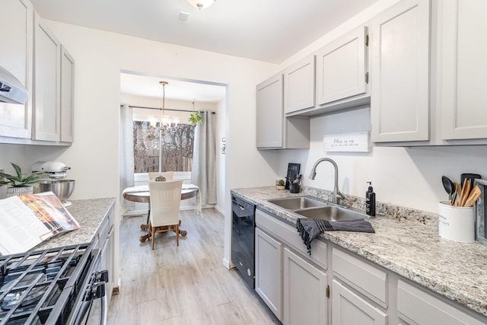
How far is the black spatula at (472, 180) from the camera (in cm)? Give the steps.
Opposite edges: (460, 176), (481, 178)
Actual size ≈ 11.3 cm
Size in pixels = √((481 - 460)² + (178 - 176)²) = 21 px
Focal length ≈ 230 px
Distance from the camera = focal length × actual size / size in pixels = 230 × 11.3 / 21 = 123.8 cm
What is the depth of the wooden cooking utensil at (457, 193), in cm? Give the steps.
Opposite edges: (459, 183), (456, 206)
Actual size ≈ 12.4 cm
Size in pixels = √((459 - 456)² + (206 - 183)²) = 23 px
Distance from the camera = focal length × actual size / size in pixels = 230 × 12.4 / 23 = 124.0 cm
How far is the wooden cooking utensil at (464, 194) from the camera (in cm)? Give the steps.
Opposite edges: (468, 179), (460, 206)
Actual size ≈ 14.1 cm
Size in pixels = √((468 - 460)² + (206 - 179)²) = 28 px
Distance from the camera = focal length × actual size / size in pixels = 230 × 14.1 / 28 = 115.8 cm
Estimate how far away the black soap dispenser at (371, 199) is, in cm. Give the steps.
Opposite edges: (370, 181), (370, 216)
Actual size ≈ 24.2 cm
Size in pixels = 216 - 181 = 35 px
Distance from the camera = focal length × actual size / size in pixels = 230 × 24.2 / 35 = 159.0 cm
